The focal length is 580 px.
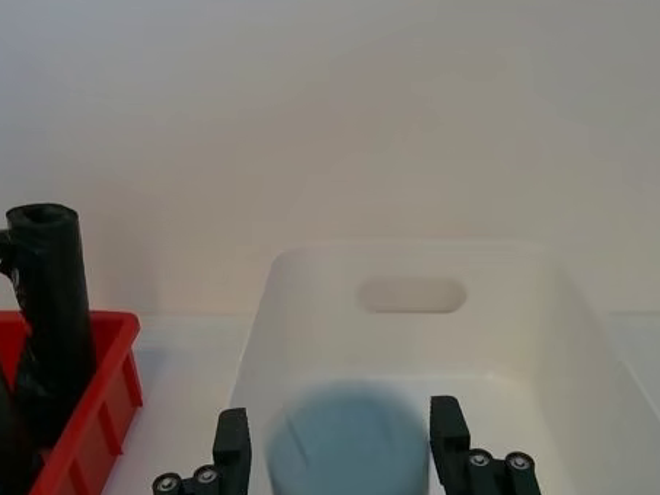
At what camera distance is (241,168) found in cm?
45.8

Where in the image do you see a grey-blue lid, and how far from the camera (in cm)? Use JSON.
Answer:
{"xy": [347, 454], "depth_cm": 15.0}

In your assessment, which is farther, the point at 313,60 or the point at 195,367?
the point at 195,367

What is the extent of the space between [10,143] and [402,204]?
1.053 ft

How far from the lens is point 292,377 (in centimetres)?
43.2

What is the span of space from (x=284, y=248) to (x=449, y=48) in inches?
8.17

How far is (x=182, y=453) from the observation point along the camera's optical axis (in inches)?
15.59

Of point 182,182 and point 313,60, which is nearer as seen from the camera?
point 313,60

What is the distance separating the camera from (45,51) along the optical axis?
0.420 metres

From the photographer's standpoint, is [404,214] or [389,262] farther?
[404,214]

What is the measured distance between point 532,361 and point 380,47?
246 mm

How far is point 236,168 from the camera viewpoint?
0.458 meters

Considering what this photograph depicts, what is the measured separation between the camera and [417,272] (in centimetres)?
40.6

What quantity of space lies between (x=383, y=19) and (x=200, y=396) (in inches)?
12.19

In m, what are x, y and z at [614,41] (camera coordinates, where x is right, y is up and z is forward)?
(0.194, 0.141, 0.390)

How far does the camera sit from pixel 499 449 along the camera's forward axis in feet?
1.209

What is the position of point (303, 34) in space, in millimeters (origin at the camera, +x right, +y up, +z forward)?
(-18, 150, 402)

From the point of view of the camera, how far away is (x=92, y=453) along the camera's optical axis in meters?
0.356
